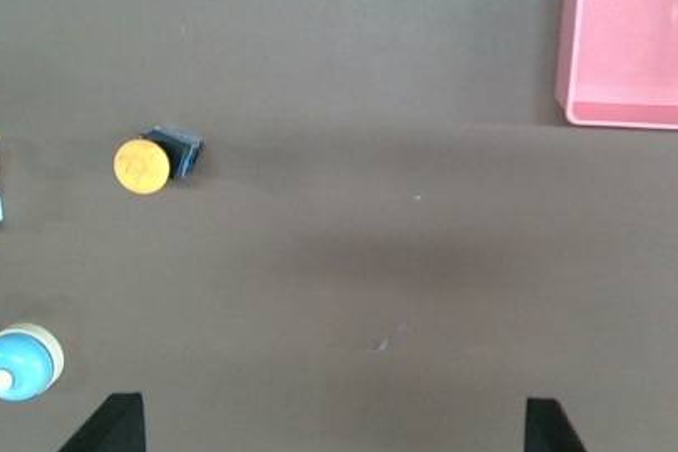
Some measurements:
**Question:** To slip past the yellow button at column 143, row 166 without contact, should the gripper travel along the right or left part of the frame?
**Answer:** Right

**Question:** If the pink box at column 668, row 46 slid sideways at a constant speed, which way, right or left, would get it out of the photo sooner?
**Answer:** Right

